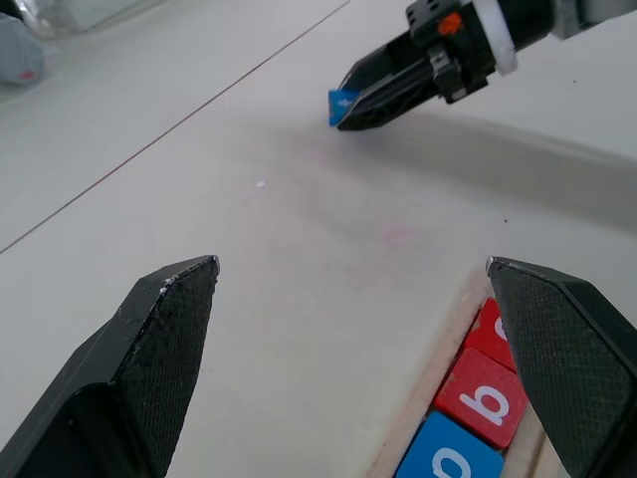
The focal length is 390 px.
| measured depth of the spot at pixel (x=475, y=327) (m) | 0.181 |
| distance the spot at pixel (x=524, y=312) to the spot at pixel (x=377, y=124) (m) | 0.203 |
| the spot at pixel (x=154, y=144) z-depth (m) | 0.277 |
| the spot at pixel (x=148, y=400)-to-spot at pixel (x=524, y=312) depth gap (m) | 0.021 |
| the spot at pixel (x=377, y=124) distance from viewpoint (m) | 0.265 |
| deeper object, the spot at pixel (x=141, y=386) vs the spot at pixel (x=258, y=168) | spot at pixel (x=258, y=168) |
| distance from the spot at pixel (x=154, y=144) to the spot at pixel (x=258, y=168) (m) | 0.081 |
